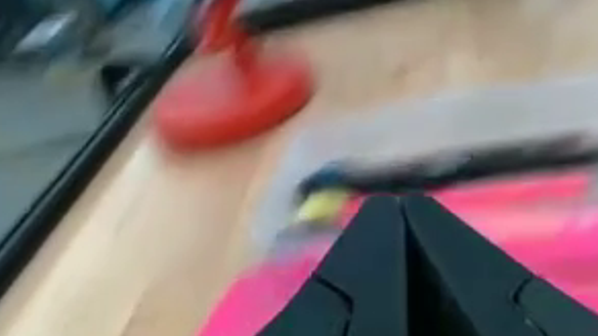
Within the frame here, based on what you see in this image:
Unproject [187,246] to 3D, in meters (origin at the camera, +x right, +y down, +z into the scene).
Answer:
(-0.073, 0.051, 0.447)

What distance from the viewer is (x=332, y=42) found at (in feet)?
2.27

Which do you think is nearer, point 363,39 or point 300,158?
point 300,158

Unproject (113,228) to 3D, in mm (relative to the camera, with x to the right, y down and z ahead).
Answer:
(-135, 43, 498)

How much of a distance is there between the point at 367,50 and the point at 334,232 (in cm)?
29.9

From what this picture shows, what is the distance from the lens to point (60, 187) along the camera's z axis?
55.2 centimetres

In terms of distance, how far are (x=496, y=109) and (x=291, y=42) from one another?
0.33 m

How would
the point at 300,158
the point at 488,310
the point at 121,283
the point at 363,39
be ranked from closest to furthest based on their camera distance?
1. the point at 488,310
2. the point at 121,283
3. the point at 300,158
4. the point at 363,39

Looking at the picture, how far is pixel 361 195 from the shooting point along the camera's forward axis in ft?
1.35

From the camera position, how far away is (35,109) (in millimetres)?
3717

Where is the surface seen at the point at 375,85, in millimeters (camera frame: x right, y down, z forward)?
(67, -72, 568)

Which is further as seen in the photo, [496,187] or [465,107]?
[465,107]

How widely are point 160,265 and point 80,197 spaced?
15.6cm

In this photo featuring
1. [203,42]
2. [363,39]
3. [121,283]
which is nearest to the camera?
[121,283]

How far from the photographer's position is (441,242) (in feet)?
0.28

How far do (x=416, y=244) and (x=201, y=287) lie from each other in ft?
1.08

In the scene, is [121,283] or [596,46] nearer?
[121,283]

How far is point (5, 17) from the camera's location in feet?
14.20

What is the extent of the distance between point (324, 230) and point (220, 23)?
0.26 metres

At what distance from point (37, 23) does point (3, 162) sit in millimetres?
1501

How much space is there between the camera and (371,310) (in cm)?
6.8

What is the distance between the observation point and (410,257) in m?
0.09

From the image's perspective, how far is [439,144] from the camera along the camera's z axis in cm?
44.4
